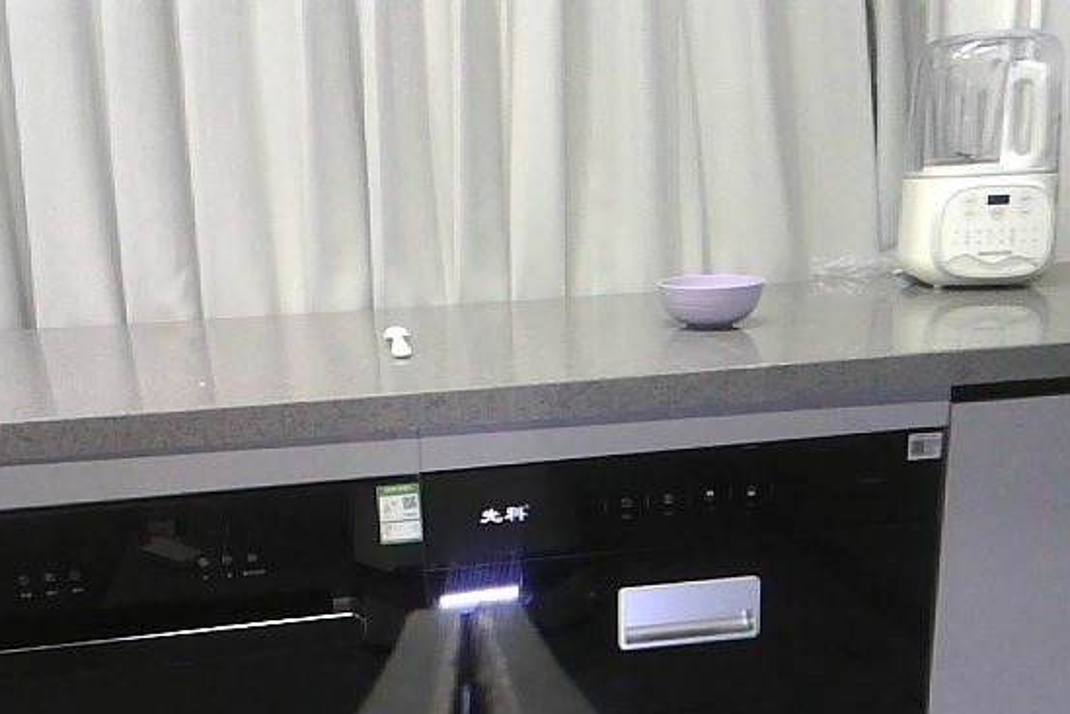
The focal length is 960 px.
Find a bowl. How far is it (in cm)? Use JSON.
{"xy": [704, 301], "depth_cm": 119.4}
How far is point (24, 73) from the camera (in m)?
1.440
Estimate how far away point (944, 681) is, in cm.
115.3
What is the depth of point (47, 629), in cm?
99.1
